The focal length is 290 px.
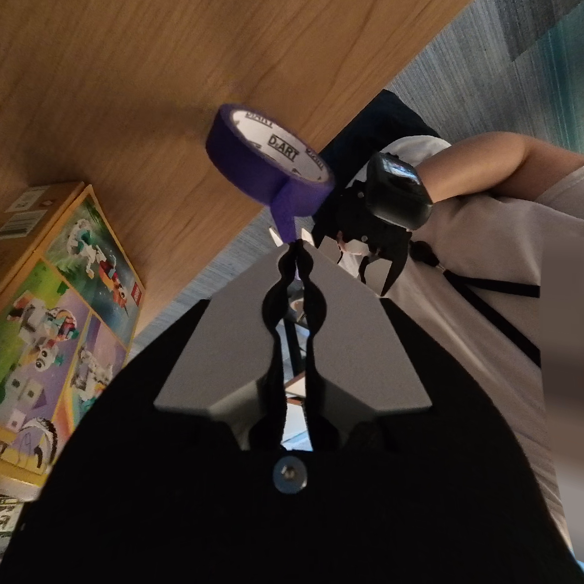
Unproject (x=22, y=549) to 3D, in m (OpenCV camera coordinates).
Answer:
(-0.041, 0.039, 0.050)

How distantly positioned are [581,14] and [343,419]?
2.080 metres

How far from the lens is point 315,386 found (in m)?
0.077

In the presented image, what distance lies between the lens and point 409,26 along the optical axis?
0.658 feet

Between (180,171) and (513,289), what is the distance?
38.6cm

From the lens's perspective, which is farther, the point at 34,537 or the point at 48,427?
the point at 48,427

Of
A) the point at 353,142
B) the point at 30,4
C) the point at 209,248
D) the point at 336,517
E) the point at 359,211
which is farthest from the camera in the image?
the point at 353,142

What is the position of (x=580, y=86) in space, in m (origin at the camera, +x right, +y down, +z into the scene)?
(1.491, -1.062, 1.395)

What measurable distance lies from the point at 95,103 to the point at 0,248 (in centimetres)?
11.9

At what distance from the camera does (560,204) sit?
338 millimetres

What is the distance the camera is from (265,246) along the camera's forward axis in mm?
1829

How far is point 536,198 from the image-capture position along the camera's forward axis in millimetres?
359

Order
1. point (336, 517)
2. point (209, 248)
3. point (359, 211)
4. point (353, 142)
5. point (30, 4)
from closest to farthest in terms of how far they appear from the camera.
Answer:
point (336, 517)
point (30, 4)
point (359, 211)
point (209, 248)
point (353, 142)

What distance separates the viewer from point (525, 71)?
1.298 metres

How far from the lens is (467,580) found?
0.138ft

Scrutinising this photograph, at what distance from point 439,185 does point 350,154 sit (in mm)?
223

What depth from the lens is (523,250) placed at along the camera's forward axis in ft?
1.122

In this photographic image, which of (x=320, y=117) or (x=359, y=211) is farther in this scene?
(x=359, y=211)

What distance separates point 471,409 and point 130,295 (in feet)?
1.047

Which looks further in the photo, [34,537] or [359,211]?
[359,211]

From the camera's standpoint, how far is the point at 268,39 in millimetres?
196

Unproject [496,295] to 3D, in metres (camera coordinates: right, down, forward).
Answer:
(0.259, 0.003, 0.364)

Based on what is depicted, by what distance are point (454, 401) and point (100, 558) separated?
6.8cm
